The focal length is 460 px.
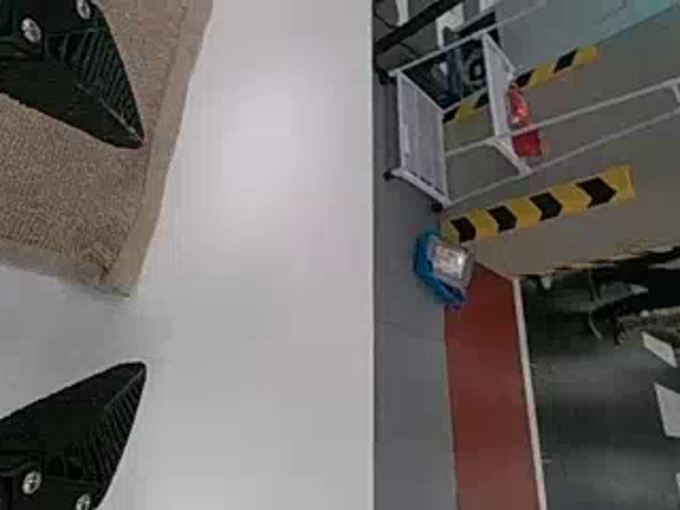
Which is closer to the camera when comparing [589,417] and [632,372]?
[589,417]

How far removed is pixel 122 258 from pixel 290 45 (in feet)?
0.800

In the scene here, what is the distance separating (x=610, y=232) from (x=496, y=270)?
639mm

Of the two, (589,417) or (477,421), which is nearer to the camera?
(477,421)

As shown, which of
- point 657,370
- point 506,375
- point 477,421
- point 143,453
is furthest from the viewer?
point 657,370

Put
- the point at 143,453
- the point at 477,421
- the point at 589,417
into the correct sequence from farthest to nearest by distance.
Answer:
the point at 589,417 > the point at 477,421 > the point at 143,453

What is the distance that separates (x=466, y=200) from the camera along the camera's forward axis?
2.161 metres

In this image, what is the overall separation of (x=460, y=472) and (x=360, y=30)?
73.71 inches

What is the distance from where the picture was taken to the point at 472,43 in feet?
8.231

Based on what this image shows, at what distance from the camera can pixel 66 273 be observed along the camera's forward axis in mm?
205

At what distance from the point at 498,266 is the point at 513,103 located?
3.171 ft

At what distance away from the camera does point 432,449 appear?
178.4 centimetres

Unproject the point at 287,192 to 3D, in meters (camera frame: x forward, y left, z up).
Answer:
(0.335, 0.038, 0.046)

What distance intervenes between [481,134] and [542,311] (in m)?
1.475

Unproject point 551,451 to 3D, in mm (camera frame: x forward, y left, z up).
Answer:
(2686, -1213, -1132)

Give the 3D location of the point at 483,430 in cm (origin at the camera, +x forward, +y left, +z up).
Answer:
(212.3, -65.1, -80.0)

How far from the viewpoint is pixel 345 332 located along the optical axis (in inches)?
13.49

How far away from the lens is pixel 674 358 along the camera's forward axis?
7.025m

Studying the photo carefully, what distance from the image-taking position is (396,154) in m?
2.110

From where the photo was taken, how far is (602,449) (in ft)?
11.190

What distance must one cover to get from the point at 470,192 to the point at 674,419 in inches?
220.61

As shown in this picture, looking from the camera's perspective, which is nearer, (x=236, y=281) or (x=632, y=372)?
(x=236, y=281)

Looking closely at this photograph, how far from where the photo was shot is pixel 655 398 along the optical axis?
527.8 centimetres
